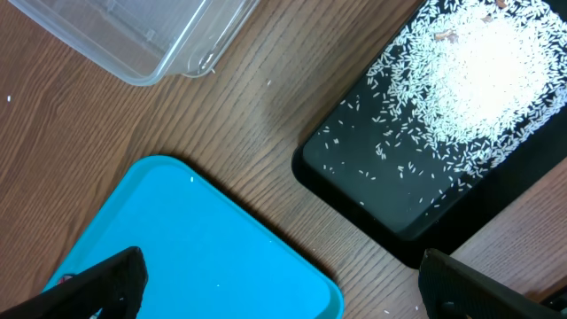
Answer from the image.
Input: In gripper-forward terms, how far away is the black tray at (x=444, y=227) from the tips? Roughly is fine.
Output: 0.18 metres
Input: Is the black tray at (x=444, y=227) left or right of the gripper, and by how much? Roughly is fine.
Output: 0.18 metres to the right
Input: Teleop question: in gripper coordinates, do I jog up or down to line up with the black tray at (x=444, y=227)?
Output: down
